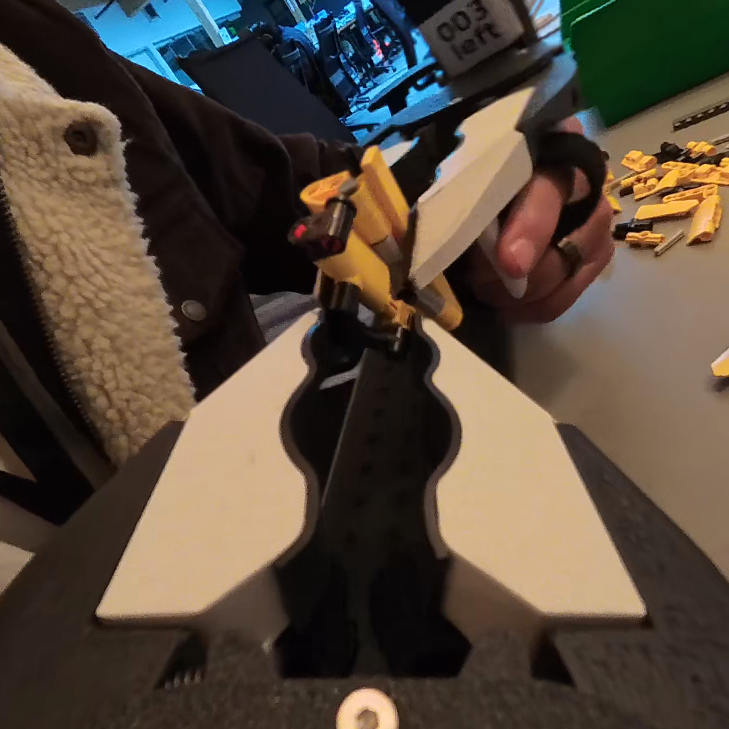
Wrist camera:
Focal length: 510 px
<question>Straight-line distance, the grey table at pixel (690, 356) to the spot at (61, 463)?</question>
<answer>309 mm</answer>
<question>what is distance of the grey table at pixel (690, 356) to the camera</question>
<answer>252 mm</answer>
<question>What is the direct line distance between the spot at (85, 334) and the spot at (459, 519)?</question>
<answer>204 mm</answer>
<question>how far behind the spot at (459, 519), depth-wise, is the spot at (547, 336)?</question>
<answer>247 mm</answer>
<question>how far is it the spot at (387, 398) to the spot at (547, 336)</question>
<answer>109 mm</answer>
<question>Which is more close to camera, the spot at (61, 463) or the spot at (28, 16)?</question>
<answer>the spot at (61, 463)</answer>
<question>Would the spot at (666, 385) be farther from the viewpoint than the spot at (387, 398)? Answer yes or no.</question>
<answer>no</answer>
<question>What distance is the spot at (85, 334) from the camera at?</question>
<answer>224 mm</answer>
